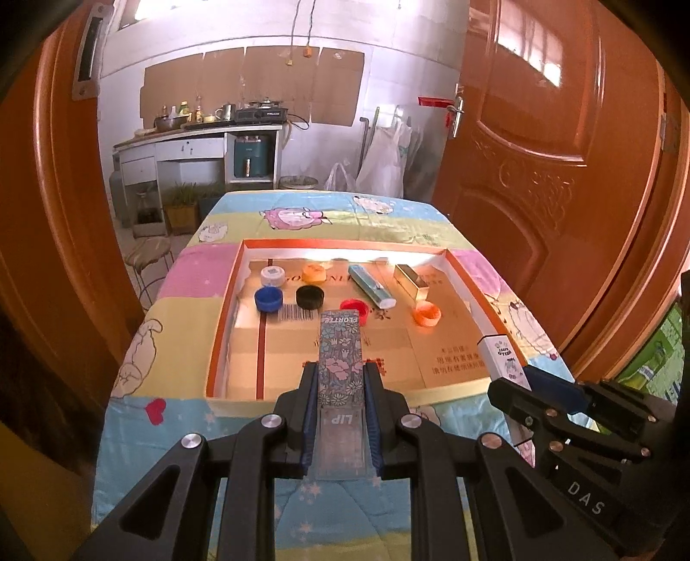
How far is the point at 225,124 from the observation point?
1202mm

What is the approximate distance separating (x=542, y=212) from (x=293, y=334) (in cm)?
68.4

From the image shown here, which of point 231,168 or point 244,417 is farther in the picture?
point 231,168

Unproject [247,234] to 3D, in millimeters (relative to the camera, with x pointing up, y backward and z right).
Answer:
(109, -404, -155)

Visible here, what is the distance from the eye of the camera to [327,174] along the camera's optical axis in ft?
6.24

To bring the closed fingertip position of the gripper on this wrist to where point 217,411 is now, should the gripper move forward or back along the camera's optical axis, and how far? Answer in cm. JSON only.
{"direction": "forward", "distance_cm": 4.3}

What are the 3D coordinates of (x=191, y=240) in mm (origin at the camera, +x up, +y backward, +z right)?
(101, -379, -249)

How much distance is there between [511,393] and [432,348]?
0.14m

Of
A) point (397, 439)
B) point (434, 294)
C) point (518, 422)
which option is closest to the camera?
point (397, 439)

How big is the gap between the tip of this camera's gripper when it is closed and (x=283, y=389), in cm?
10.1

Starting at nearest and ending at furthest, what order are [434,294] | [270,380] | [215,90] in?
[270,380] → [434,294] → [215,90]

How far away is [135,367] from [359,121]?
2.13 meters

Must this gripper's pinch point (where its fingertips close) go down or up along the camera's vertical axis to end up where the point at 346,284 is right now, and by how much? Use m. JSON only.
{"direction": "up", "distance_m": 0.056}

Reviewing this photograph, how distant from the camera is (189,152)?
1.24 meters

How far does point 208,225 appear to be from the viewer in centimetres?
42.2

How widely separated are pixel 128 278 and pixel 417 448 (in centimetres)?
30.6

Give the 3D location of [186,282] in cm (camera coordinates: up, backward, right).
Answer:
(2.4, -29.3, -19.6)

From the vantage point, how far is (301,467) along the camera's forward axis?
6.5 centimetres

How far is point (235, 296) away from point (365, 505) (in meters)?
0.24

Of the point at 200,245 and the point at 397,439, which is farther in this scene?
the point at 200,245

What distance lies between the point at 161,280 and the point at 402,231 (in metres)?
1.33

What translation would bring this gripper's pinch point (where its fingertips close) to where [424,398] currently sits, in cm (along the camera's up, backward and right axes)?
(-4.6, -7.3, 6.9)

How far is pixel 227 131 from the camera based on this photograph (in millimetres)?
1222

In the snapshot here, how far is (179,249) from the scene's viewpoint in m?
1.47

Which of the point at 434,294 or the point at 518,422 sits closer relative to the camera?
the point at 518,422

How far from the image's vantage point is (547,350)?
0.944 ft

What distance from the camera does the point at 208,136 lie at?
3.999 feet
